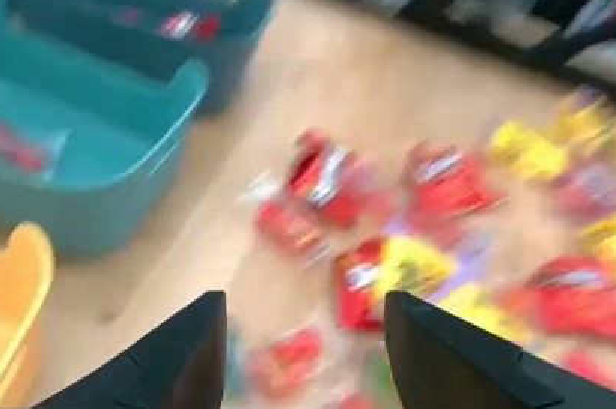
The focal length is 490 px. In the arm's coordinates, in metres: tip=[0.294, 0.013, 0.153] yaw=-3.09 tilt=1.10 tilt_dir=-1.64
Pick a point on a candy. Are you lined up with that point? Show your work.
Candy: pixel (422, 248)
Where the gripper would land if it went straight down: below the picture
Offset right in the picture ≈ 0.139 m
Offset up in the picture ≈ 0.164 m
Picture right, in the arm's axes = (cos(yaw), sin(yaw)) = (cos(-3.09), sin(-3.09)) = (-0.999, -0.052)
Picture up, in the arm's axes = (-sin(yaw), cos(yaw)) = (0.052, -0.999)
Move = offset right * picture right + offset up * picture up = 0.139 * (-0.999, -0.052) + 0.164 * (0.052, -0.999) = (-0.130, -0.171) m
New position = tip + move = (0.294, 0.013) + (-0.130, -0.171) = (0.164, -0.158) m
Distance to move = sqrt((-0.130)^2 + (-0.171)^2) = 0.215 m
Lined up (within 0.02 m)? 0.215 >= 0.02, so no
